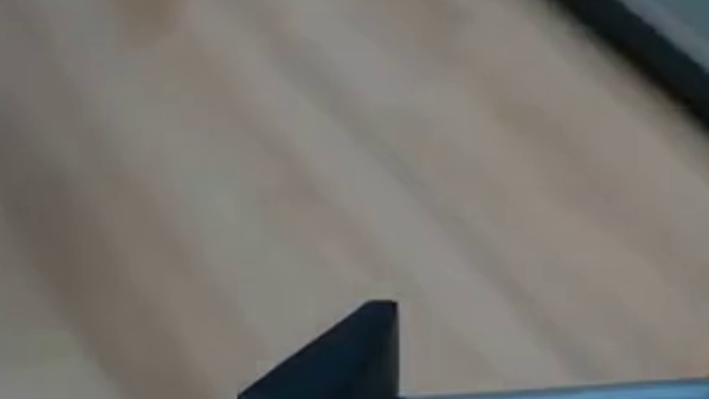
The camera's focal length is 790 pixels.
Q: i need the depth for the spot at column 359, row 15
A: ~40.3 centimeters.
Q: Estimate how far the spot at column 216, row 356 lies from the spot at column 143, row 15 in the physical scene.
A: ~18.4 centimeters.
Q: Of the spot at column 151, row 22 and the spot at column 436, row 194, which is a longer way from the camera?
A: The spot at column 151, row 22.
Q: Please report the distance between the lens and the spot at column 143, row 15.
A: ~40.9 centimeters.
